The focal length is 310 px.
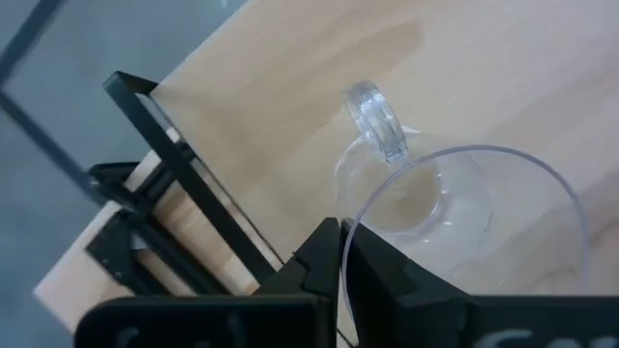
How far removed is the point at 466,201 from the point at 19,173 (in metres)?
1.673

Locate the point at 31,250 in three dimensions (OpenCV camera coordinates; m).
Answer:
(-1.165, 0.308, 1.286)

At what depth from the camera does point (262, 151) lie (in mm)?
214

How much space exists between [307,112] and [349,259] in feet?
0.452

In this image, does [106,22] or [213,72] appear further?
[106,22]

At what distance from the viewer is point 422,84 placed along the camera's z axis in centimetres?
19.8

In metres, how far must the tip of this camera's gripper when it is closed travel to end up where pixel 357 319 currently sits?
0.032

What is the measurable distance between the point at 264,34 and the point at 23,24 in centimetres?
152.6

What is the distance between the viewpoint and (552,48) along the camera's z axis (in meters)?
0.187

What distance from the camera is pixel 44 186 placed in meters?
1.250

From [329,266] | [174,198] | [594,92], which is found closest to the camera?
[329,266]

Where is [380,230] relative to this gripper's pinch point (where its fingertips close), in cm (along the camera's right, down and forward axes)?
(3.4, 1.6, 9.2)

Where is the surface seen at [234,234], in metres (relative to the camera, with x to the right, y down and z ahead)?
(-0.040, 0.030, 0.162)

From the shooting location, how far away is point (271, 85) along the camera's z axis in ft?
0.688

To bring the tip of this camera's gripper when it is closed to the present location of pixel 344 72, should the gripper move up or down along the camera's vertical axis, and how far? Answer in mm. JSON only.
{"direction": "up", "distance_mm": 87}

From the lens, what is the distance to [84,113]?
1182mm

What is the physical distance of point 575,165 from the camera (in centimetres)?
19.0

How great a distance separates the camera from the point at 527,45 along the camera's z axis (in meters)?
0.189

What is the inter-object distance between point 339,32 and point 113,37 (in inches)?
49.85

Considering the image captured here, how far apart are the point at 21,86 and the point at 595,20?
1.678 meters

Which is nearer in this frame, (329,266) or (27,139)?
(329,266)

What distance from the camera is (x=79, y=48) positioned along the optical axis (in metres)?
1.160

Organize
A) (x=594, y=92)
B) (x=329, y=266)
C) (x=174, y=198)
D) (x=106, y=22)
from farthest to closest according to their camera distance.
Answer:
(x=106, y=22) → (x=174, y=198) → (x=594, y=92) → (x=329, y=266)

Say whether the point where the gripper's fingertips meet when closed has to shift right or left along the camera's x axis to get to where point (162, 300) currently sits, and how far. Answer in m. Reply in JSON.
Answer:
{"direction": "left", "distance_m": 0.027}

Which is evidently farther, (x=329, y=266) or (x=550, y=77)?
(x=550, y=77)

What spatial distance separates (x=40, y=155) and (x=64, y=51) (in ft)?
1.377

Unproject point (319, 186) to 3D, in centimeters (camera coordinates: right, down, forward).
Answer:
(0.5, 0.6, 21.1)
